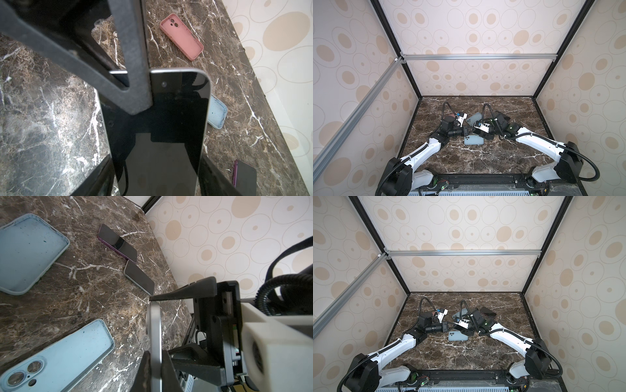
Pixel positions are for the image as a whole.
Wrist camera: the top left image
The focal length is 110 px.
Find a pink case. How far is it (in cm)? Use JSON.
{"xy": [181, 36], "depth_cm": 35.1}
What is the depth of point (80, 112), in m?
0.227
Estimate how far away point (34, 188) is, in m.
0.182
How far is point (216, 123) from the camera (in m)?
0.308
